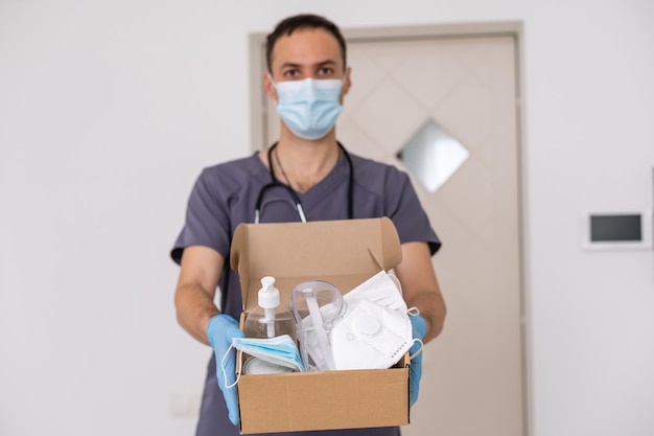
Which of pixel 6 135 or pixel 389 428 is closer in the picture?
pixel 389 428

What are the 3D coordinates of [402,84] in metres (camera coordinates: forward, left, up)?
(2.33, -0.26, 0.47)

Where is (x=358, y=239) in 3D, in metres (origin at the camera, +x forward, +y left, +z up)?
(1.13, -0.05, -0.04)

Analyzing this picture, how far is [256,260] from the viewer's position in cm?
111

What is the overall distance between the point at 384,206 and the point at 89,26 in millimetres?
1388

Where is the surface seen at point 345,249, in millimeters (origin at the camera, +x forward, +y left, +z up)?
(1121, -31, -53)

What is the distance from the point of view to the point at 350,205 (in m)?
1.38

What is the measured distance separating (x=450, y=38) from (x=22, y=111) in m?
1.48

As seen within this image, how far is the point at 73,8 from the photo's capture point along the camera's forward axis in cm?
224

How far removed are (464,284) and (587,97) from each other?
29.3 inches

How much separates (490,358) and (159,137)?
4.46 feet

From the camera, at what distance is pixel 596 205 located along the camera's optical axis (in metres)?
2.20

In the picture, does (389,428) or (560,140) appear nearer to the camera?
(389,428)

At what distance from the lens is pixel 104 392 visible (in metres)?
2.24

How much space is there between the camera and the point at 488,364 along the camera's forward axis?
2.32 meters

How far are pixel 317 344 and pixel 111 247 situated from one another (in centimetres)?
148

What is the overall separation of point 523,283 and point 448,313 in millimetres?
278

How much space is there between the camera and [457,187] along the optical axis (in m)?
2.34

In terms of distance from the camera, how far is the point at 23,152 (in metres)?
2.25

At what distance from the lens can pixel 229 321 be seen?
102 cm
